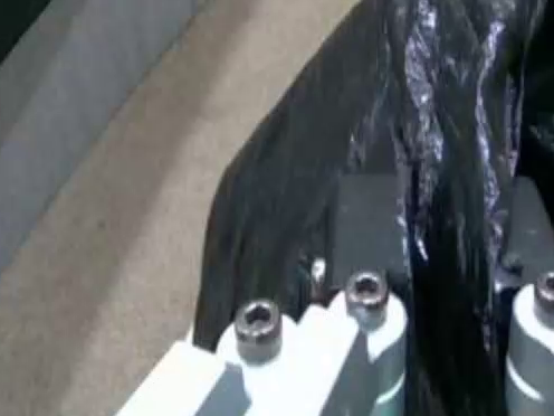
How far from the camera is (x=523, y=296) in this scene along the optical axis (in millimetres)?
88

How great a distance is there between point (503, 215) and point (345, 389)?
43 mm

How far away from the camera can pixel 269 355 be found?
0.089m

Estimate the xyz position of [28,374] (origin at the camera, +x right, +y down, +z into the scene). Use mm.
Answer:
(-217, 110, 540)

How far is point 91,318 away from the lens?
22.13 inches

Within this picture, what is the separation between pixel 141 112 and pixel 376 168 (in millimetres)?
607

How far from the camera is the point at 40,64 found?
55.6cm

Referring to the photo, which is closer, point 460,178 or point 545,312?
point 545,312

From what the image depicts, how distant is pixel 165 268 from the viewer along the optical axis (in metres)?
0.580

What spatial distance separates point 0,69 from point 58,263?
158 mm

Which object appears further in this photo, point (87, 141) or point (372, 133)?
point (87, 141)

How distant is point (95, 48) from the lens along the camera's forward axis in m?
0.620

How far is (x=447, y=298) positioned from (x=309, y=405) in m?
0.044

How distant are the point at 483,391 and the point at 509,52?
0.178 ft

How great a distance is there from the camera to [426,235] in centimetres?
11.2

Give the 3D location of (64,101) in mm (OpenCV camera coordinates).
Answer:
(-213, -83, 601)

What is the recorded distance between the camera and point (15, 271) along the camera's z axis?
0.597 metres

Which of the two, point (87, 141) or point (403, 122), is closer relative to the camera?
point (403, 122)

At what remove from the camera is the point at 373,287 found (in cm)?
9.3

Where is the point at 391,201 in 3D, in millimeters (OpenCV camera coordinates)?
(23, -1, 109)

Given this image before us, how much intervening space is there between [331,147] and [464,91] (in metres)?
0.039

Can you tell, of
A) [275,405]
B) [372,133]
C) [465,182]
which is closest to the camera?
[275,405]

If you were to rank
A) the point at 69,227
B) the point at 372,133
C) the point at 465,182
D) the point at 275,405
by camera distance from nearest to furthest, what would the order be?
the point at 275,405 → the point at 465,182 → the point at 372,133 → the point at 69,227
